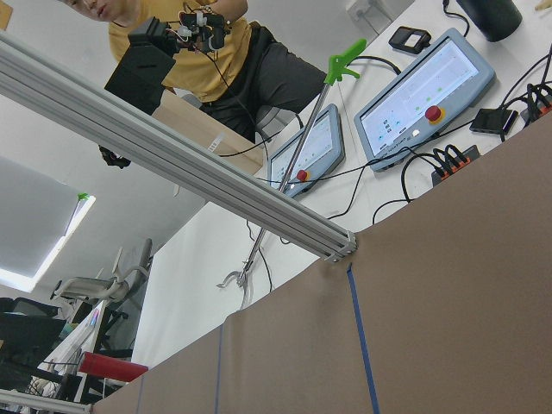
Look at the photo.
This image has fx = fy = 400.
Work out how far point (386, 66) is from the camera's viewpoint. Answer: 105.7 cm
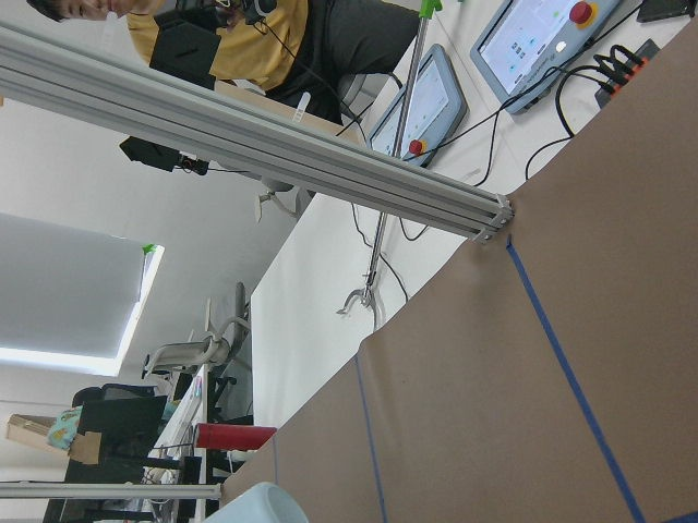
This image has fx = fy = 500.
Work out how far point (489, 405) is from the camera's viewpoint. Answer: 63.3 cm
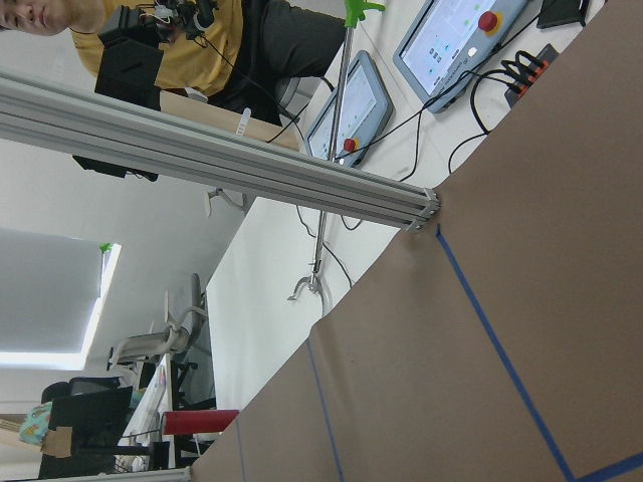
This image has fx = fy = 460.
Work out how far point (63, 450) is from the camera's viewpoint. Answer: 199.7 cm
